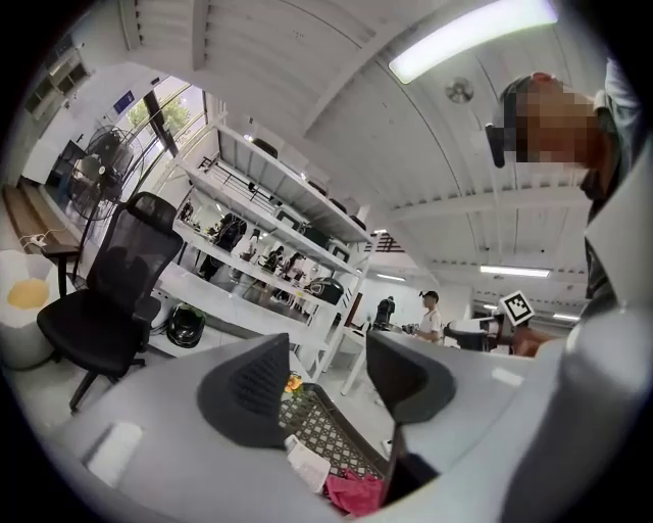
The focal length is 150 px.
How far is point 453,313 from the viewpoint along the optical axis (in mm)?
3685

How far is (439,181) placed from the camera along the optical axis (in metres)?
1.638

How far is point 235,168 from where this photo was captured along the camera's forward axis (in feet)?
4.578

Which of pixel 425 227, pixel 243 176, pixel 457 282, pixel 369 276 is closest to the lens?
pixel 243 176

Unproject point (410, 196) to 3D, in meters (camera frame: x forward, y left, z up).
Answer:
(2.147, -1.256, 0.998)

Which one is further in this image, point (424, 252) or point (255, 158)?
point (424, 252)

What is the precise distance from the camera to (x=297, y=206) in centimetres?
174.3

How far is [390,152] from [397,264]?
3.656m

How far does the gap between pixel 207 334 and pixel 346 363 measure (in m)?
2.243

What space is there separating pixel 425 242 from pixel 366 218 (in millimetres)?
1734

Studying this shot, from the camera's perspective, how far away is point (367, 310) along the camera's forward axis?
18.466 feet

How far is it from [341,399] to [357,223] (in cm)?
221.0

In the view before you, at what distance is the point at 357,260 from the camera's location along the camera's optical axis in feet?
6.301

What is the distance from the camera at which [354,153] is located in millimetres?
1864

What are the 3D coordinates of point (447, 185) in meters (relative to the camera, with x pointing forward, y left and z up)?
(1.623, -1.549, 0.993)

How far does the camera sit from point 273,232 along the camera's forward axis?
5.141 ft

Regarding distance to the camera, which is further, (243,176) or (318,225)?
(318,225)

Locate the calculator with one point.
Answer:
(306,466)
